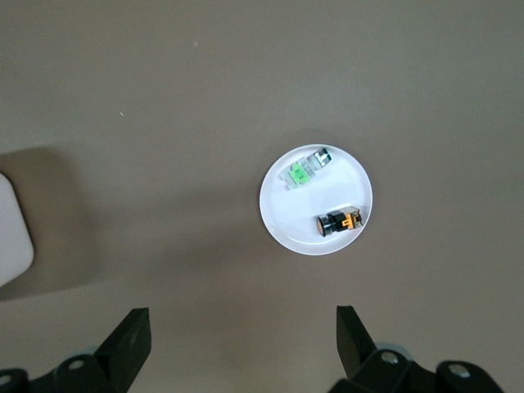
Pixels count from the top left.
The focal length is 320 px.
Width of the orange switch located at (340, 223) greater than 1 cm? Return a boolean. true
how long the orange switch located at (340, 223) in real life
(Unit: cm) about 7.0 cm
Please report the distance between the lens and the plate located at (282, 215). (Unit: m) about 0.543 m
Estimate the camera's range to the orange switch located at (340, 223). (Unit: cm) about 50.9 cm
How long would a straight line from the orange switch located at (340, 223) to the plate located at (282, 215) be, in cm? about 9.7 cm
